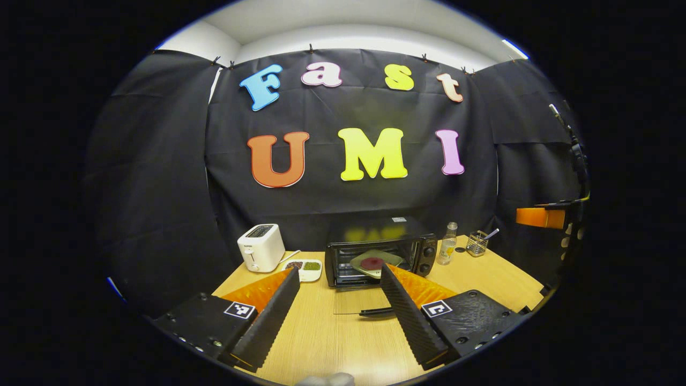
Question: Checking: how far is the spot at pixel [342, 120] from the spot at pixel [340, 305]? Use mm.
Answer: ~854 mm

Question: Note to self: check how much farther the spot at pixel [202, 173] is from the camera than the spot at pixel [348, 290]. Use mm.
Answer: ~148 mm

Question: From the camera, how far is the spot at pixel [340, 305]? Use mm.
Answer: ~394 mm

